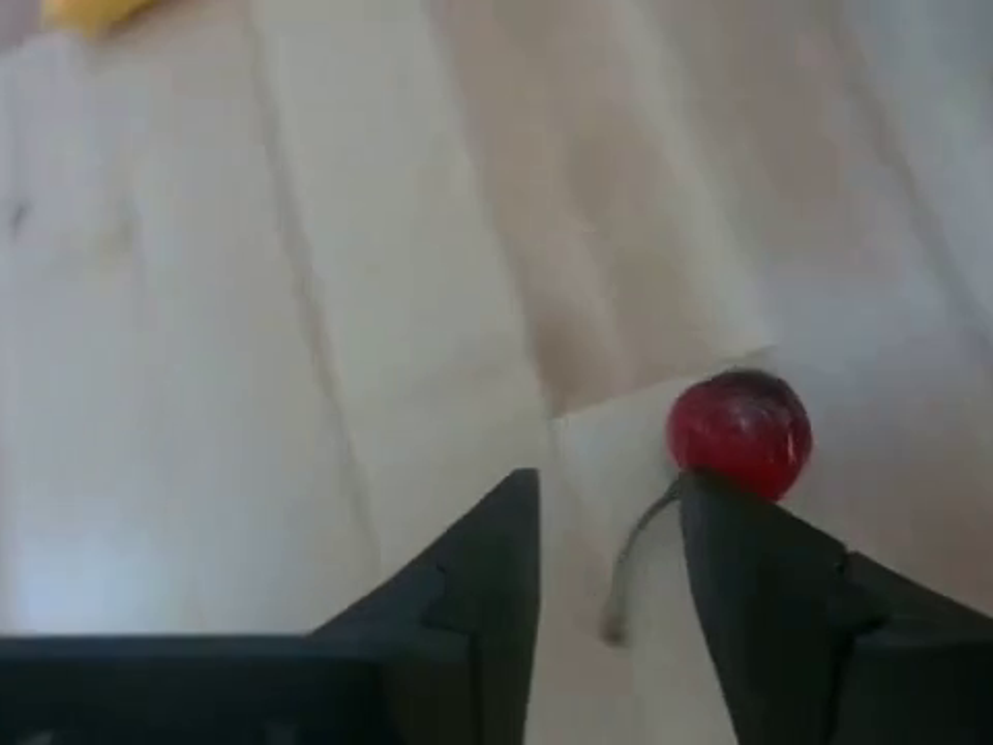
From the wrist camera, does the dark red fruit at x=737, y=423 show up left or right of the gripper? Right
